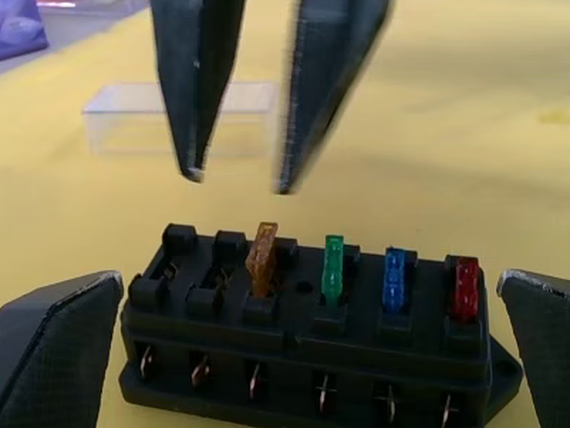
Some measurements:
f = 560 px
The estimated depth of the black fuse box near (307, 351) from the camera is 14 cm.
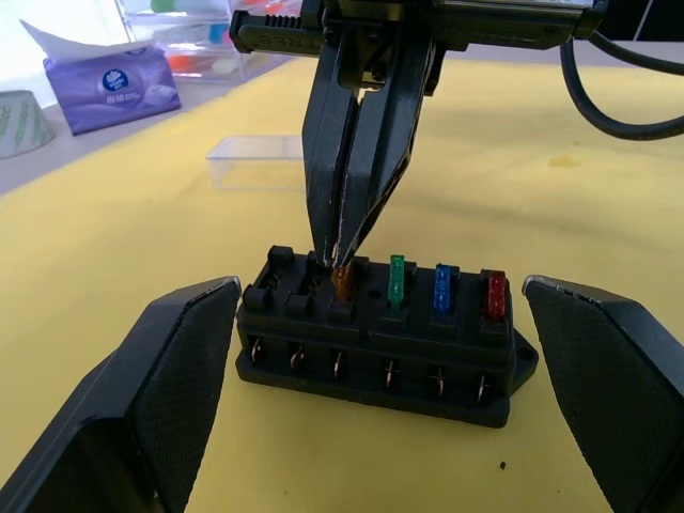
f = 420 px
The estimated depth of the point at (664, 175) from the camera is 26 cm.
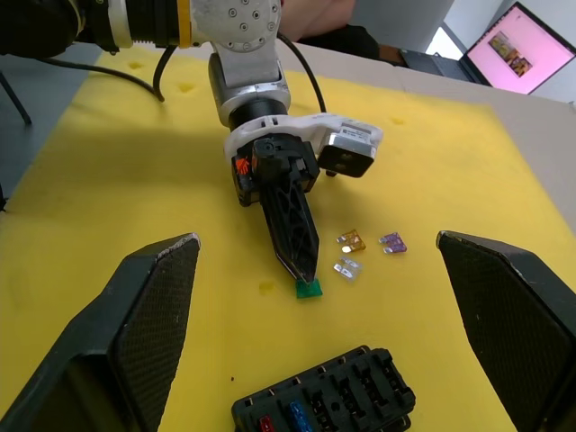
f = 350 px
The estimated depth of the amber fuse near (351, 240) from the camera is 29 cm.
